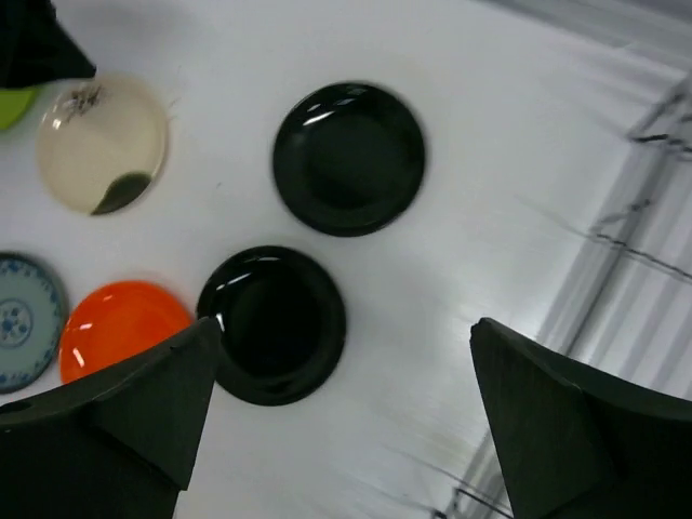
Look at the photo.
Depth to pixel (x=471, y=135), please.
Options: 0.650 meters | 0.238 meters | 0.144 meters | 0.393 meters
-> 0.393 meters
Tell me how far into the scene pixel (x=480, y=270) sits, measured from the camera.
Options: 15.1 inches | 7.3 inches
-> 15.1 inches
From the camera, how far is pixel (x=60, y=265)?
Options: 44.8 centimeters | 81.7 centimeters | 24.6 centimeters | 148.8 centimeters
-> 44.8 centimeters
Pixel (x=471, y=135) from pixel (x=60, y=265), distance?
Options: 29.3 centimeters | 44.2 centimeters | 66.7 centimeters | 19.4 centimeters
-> 44.2 centimeters
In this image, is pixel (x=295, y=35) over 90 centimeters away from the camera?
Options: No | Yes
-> No
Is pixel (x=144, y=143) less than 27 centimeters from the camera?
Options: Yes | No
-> No
